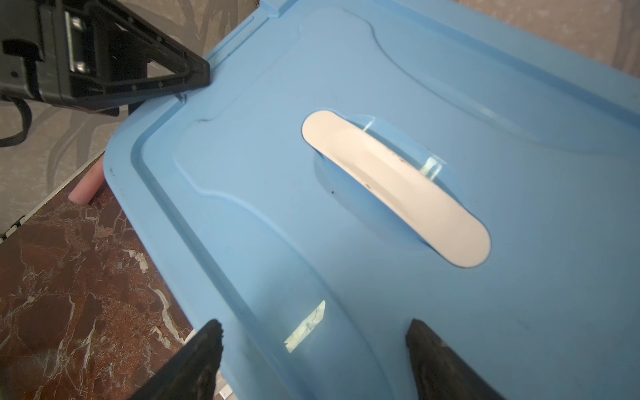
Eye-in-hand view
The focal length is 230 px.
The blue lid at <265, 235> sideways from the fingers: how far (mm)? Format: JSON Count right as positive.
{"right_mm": -24}
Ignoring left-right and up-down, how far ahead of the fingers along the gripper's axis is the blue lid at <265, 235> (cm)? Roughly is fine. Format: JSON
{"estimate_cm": 4}
